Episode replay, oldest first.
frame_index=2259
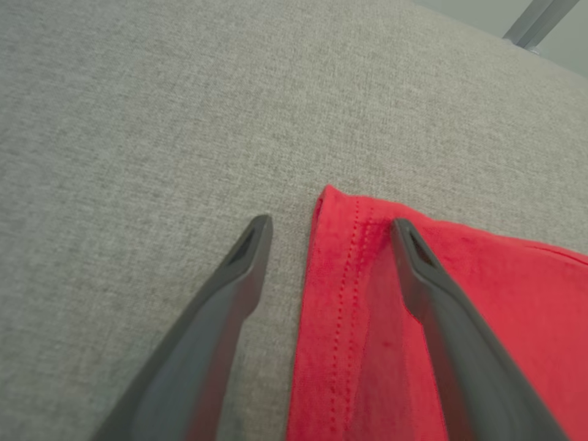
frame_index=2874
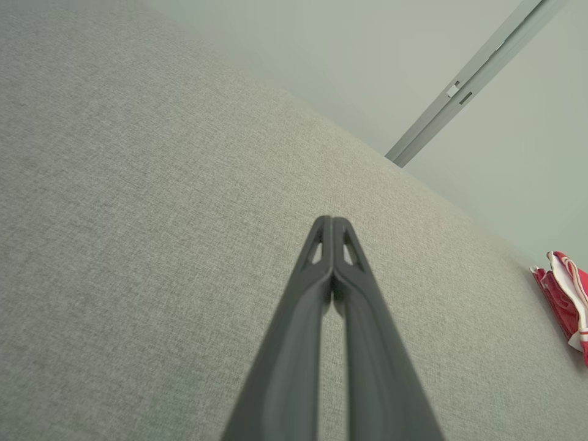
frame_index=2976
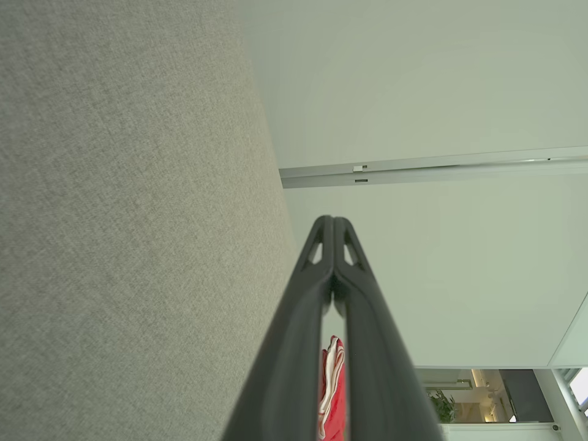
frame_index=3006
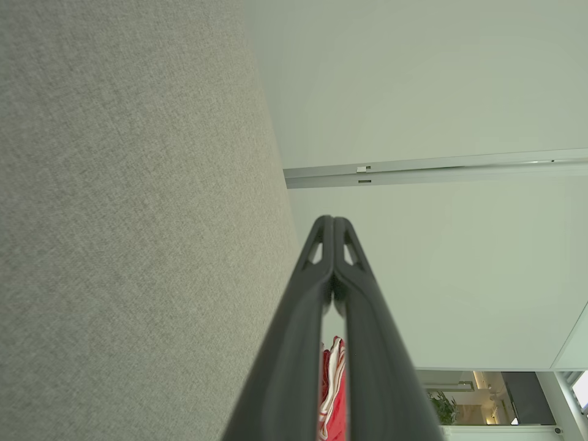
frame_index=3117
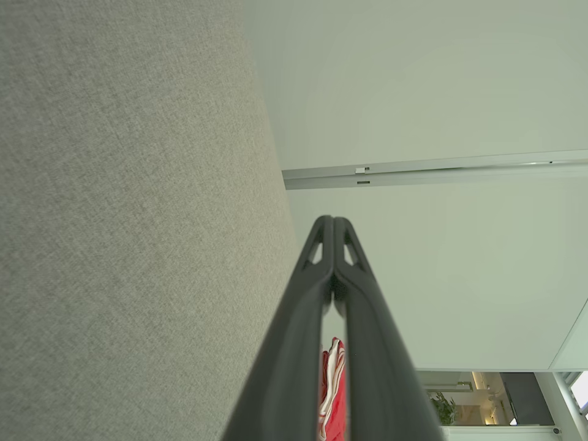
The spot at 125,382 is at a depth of 0.165 m.
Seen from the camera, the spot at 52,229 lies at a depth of 0.129 m.
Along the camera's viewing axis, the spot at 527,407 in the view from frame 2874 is 0.253 m out.
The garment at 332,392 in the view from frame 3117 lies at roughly 0.495 m from the camera.
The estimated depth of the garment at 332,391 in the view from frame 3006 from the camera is 0.497 m.
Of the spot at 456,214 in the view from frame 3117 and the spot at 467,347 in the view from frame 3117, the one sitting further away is the spot at 467,347 in the view from frame 3117.
